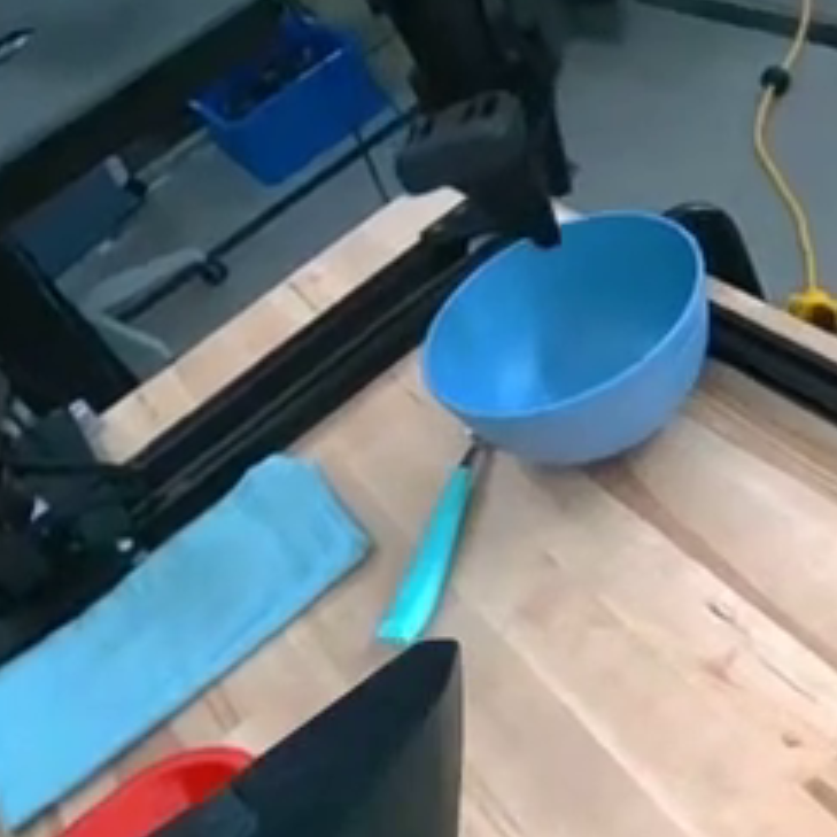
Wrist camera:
Prompt: Can the hand, opened 0.33m, get around the blue bowl at (570, 335)? Return a boolean.
Response: True

Prompt: Please report the distance between the lens and the blue bowl at (570, 335). Answer in a sentence.
Response: The depth is 0.625m.

